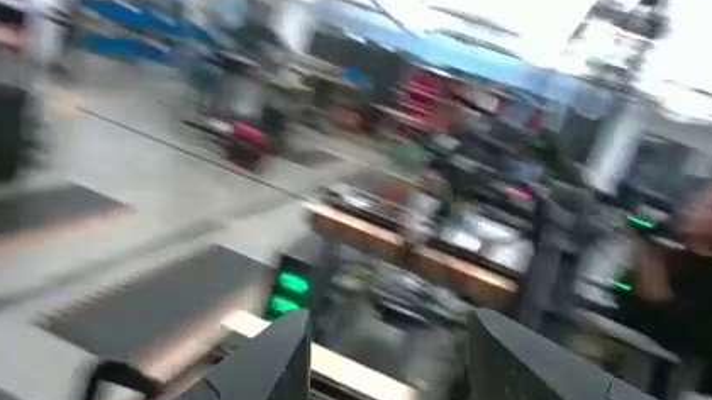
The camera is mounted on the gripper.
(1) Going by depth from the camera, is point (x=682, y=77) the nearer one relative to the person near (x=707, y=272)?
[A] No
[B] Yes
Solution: [A] No
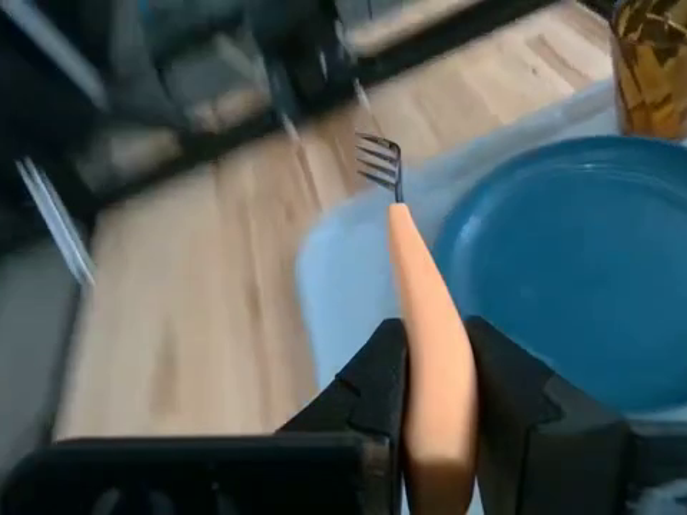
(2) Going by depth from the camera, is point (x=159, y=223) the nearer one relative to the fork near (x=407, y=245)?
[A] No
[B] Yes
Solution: [A] No
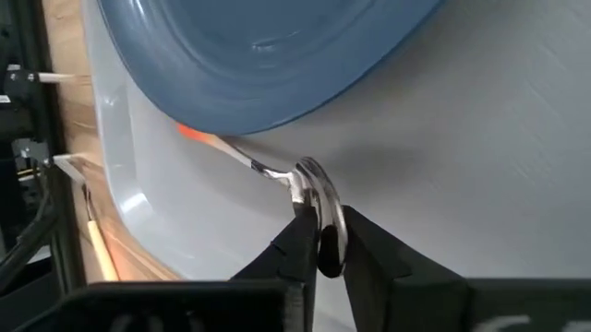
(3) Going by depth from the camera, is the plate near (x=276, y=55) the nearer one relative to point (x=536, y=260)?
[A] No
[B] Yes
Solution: [A] No
